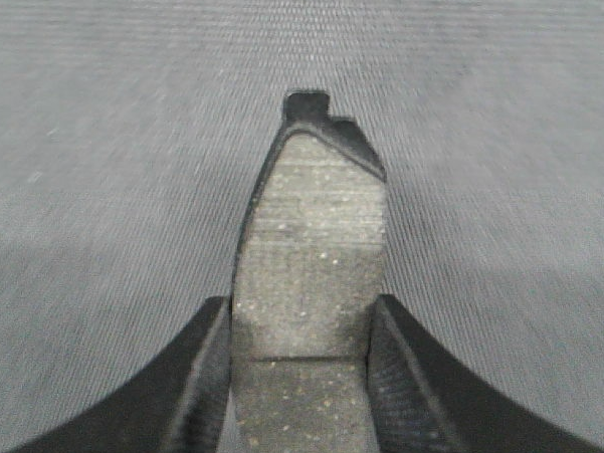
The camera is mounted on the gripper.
If you measured from the camera, would the spot at (41,450) or the spot at (139,304) be closer?

Looks like the spot at (41,450).

Depth reading at the spot at (539,386)?

I'd say 180 mm.

Camera-to-spot at (46,443) range?

It's roughly 67 mm from the lens.

camera to the spot at (491,416) distance pls

I'd say 72 mm.

The spot at (451,17) closer than 300 mm to the lens? Reply YES or NO.

YES

How far is the spot at (559,266) from me, looking through this camera?

172 mm, roughly.

What's the spatial distance between the spot at (139,304) and the spot at (451,17)?

Straight line: 142 mm.

dist the spot at (41,450) to the spot at (559,266)?

I'd say 162 mm.

